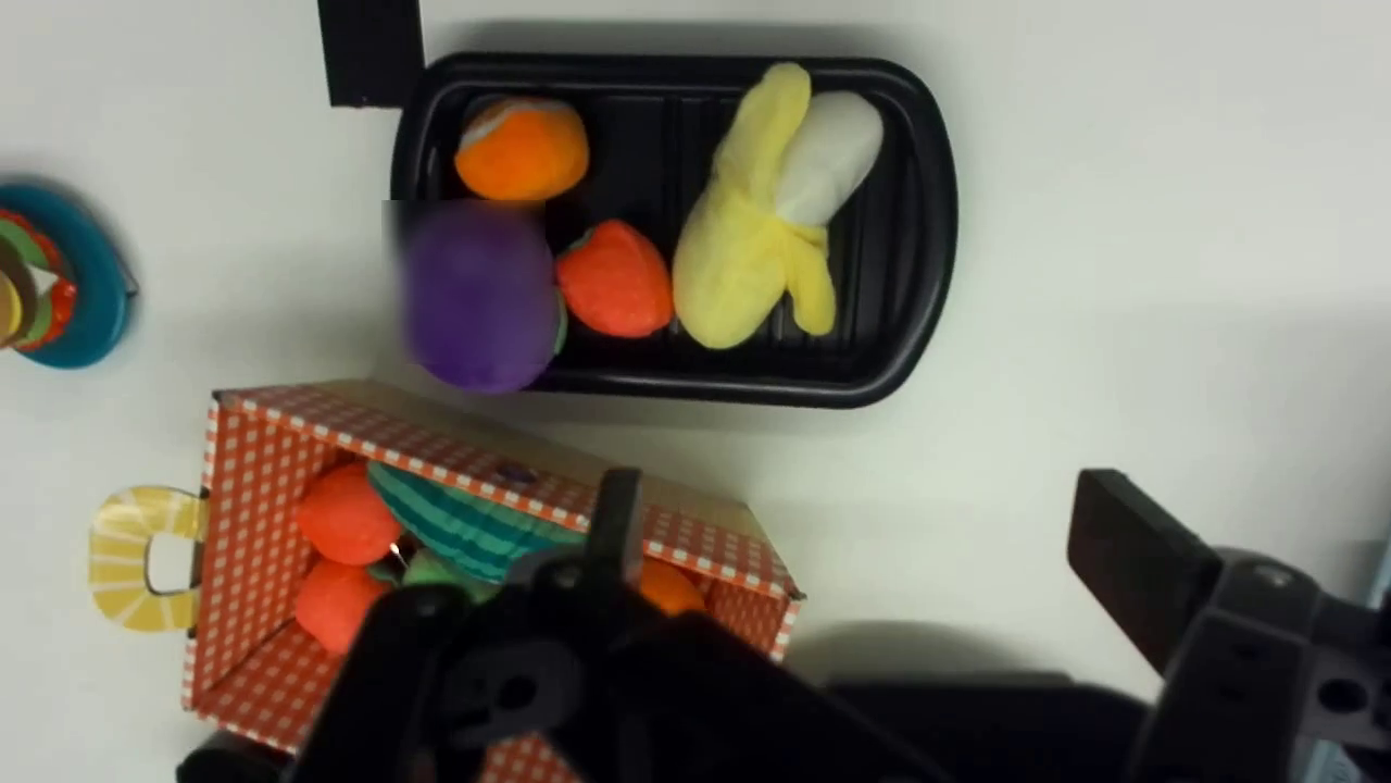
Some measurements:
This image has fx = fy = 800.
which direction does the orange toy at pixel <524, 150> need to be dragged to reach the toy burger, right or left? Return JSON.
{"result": "left"}
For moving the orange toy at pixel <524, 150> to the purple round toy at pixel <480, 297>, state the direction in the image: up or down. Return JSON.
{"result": "down"}
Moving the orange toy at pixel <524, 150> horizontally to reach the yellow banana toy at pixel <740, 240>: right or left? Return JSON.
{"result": "right"}
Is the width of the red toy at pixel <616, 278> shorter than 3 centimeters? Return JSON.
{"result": false}
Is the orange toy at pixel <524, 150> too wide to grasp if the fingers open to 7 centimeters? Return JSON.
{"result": false}
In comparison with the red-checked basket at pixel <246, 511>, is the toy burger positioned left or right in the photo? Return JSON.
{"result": "left"}
